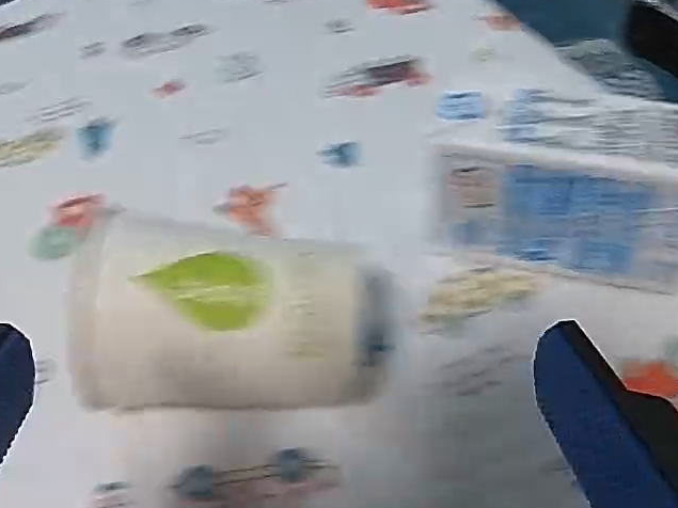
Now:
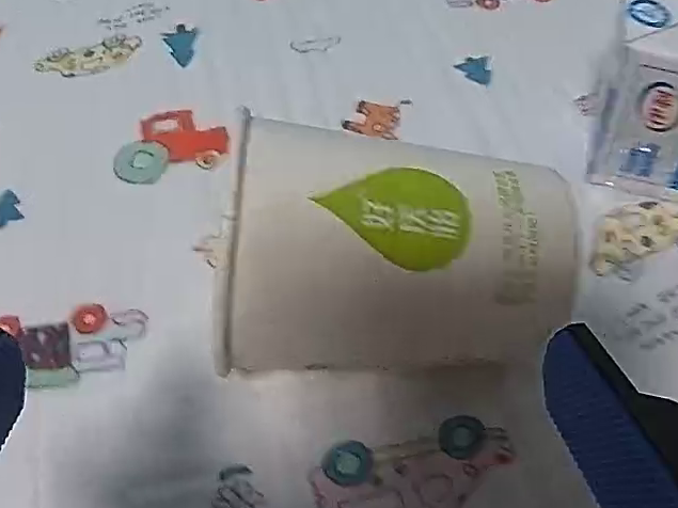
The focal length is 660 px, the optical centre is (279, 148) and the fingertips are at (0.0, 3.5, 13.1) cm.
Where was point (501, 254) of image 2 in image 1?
[290, 320]
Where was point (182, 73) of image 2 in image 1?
[94, 163]
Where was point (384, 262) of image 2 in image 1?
[193, 328]
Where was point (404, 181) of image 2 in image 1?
[213, 263]
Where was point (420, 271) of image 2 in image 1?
[224, 336]
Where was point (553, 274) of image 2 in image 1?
[336, 339]
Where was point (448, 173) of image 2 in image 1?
[256, 255]
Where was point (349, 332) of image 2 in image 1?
[178, 382]
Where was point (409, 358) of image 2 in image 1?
[231, 399]
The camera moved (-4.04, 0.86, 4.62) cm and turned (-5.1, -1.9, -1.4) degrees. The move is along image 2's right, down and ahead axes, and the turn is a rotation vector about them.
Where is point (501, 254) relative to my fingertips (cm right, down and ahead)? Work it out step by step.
Same point in image 1: (290, 320)
Lens distortion: small
Without the rotation = (290, 320) rotated by (5.1, 1.9, 1.4) degrees = (308, 259)
Shift in x = 308 - 501 = -193 px
Pixels from centre = 308 - 279 = 29 px
Depth = (focal length * move right - pixels from centre * move ahead) / shift = (660 * (-4.04) - 29 * 4.62) / (-193) = (-2666.4 - 133.98) / (-193) = -2800.38 / (-193) = 14.5 cm
Right of the camera ≈ 5.1 cm
Down from the camera ≈ 2.4 cm
From the fingertips = (right, down, depth) - fingertips = (5.1, 2.4, 14.5) - (0.0, 3.5, 13.1) = (5.1, -1.1, 1.4) cm
Would closing now pinch that exact spot? no
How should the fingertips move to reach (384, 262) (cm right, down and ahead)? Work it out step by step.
Same point in image 1: (193, 328)
Lens distortion: small
Without the rotation = (193, 328) rotated by (5.1, 1.9, 1.4) degrees = (213, 264)
Shift in x = 213 - 384 = -171 px
Pixels from centre = 213 - 279 = -66 px
Depth = (focal length * move right - pixels from centre * move ahead) / shift = (660 * (-4.04) - (-66) * 4.62) / (-171) = (-2666.4 - (-304.92)) / (-171) = -2361.48 / (-171) = 13.8 cm
Right of the camera = (x - centre x) * depth / focal length = (384 - 279) * 13.8 / 660 = 2.2 cm
Down from the camera = (y - centre y) * depth / focal length = (262 - 148) * 13.8 / 660 = 2.4 cm
From the fingertips = (right, down, depth) - fingertips = (2.2, 2.4, 13.8) - (0.0, 3.5, 13.1) = (2.2, -1.1, 0.7) cm
Would closing now pinch that exact spot? maybe
